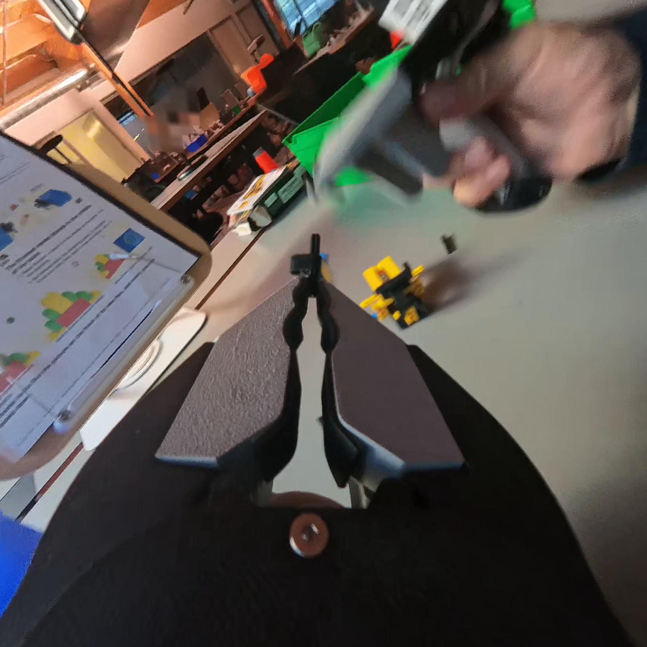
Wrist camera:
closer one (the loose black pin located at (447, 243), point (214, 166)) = The loose black pin located at (447, 243)
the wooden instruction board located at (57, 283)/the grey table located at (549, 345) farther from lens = The wooden instruction board
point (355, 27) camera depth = 265.4 cm
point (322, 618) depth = 4.3 cm
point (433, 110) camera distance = 16.5 cm
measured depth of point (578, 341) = 18.2 cm
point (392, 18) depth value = 20.9 cm
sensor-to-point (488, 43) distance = 18.5 cm
